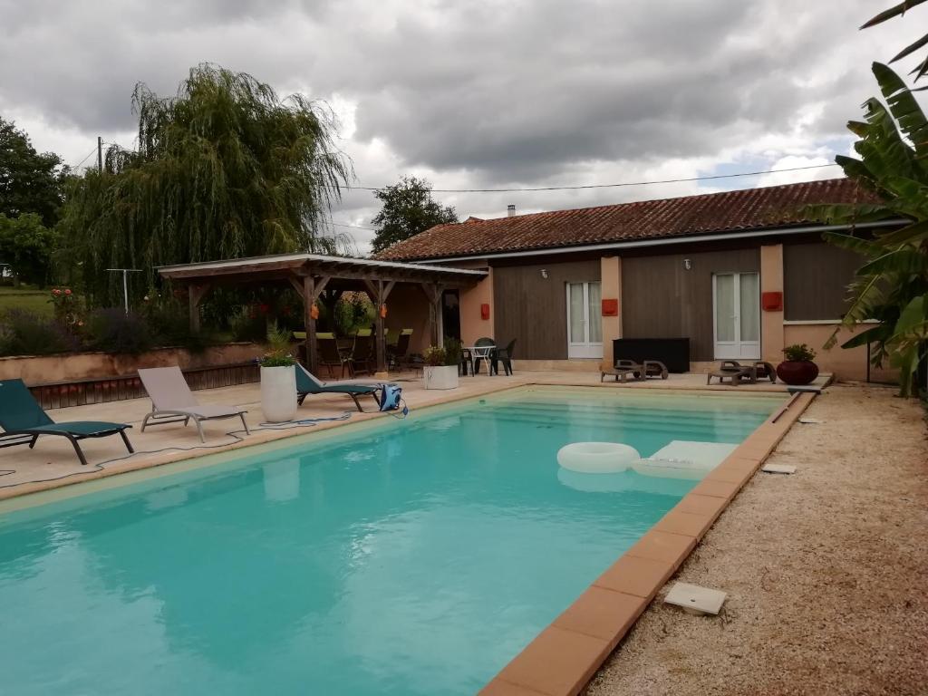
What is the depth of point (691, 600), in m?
3.15
